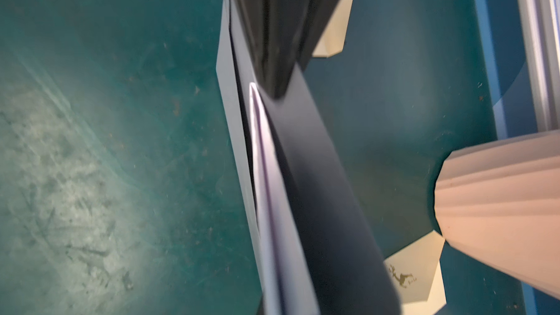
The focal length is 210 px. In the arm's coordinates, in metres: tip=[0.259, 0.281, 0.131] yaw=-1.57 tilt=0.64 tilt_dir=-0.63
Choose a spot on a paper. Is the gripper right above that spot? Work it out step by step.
Paper: at (291, 309)
Spot straight below the gripper: (225, 222)
Offset right in the picture ≈ -0.010 m, ignoring height (the point only appears right of the landing spot because of the viewpoint)
Offset up in the picture ≈ 0.009 m, ignoring height (the point only appears below the landing spot because of the viewpoint)
Picture right, in the arm's axes = (cos(yaw), sin(yaw)) = (cos(-1.57), sin(-1.57)) = (0.001, -1.000)
Picture up, in the arm's axes = (-sin(yaw), cos(yaw)) = (1.000, 0.001)
Move = offset right × picture right + offset up × picture up = -0.010 × (0.001, -1.000) + 0.009 × (1.000, 0.001) = (0.009, 0.010) m
New position = tip + move = (0.259, 0.281) + (0.009, 0.010) = (0.268, 0.291) m
Distance to move = √(0.009² + 0.010²) = 0.013 m
Lined up (within 0.02 m)? 0.013 < 0.02, so yes
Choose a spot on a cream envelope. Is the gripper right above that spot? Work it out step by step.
Cream envelope: at (414, 264)
Spot straight below the gripper: (225, 222)
Offset right in the picture ≈ 0.270 m
Offset up in the picture ≈ -0.077 m
Picture right, in the arm's axes = (cos(yaw), sin(yaw)) = (cos(-1.57), sin(-1.57)) = (0.001, -1.000)
Picture up, in the arm's axes = (-sin(yaw), cos(yaw)) = (1.000, 0.001)
Move = offset right × picture right + offset up × picture up = 0.270 × (0.001, -1.000) + (-0.077) × (1.000, 0.001) = (-0.077, -0.270) m
New position = tip + move = (0.259, 0.281) + (-0.077, -0.270) = (0.182, 0.011) m
Distance to move = √((-0.077)² + (-0.270)²) = 0.281 m
Lined up (within 0.02 m)? 0.281 ≥ 0.02, so no
